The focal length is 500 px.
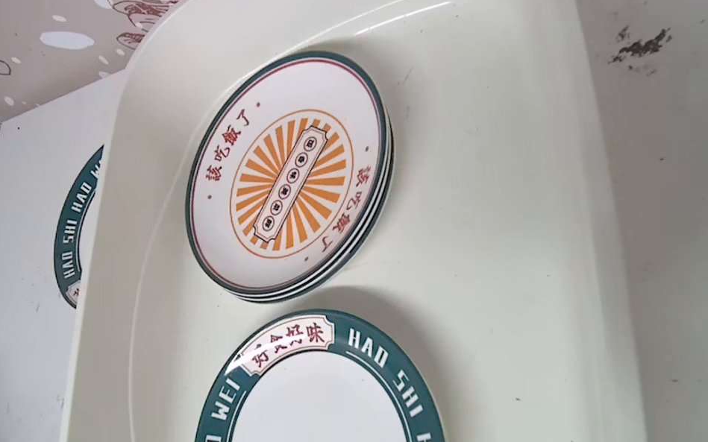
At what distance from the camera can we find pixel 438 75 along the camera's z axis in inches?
14.58

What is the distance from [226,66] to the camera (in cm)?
43.9

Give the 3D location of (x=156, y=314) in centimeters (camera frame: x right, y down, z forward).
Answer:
(-15.9, 7.1, 38.2)

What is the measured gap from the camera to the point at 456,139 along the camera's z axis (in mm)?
348

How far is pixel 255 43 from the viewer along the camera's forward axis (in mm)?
426

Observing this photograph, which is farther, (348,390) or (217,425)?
(217,425)

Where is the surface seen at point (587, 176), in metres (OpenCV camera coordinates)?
(0.090, -0.015, 0.213)

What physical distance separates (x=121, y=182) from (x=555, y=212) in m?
0.310

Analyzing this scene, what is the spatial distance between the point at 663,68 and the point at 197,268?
0.338 meters

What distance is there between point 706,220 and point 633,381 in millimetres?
129

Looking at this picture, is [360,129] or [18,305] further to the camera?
[18,305]

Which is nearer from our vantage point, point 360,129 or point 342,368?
point 342,368

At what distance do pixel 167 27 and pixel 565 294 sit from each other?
34.1 centimetres

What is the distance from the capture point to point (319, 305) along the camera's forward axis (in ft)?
1.155

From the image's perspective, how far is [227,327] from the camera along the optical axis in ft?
1.266

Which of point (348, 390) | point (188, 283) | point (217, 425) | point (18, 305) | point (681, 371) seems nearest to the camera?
point (681, 371)

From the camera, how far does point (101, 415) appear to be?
1.067 feet

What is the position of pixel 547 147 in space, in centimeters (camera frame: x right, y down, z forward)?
(11.2, -3.7, 31.7)

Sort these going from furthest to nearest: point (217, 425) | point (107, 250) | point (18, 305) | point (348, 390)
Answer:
point (18, 305)
point (107, 250)
point (217, 425)
point (348, 390)

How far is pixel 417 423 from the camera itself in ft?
0.902

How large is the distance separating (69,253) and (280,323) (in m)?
0.305

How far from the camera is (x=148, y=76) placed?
41.6 cm

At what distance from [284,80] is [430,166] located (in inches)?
5.54
